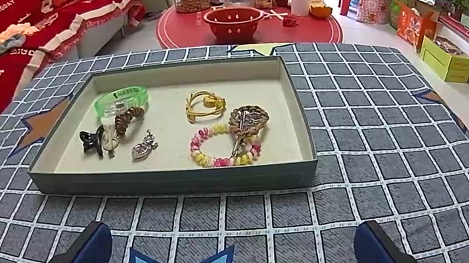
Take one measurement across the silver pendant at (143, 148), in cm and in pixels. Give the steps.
Actual size ≈ 3.4 cm
Opposite edges: (134, 160), (154, 136)
Apparent size = √((154 - 134)² + (160 - 136)²) = 31 px
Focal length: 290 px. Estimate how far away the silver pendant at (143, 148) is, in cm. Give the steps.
Depth = focal length × actual size / apparent size = 290 × 3.4 / 31 = 31.8 cm
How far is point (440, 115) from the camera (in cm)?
32.3
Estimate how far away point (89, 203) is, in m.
0.26
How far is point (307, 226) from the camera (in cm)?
22.7
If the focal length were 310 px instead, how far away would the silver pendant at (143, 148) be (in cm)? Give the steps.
Depth = focal length × actual size / apparent size = 310 × 3.4 / 31 = 34.0 cm
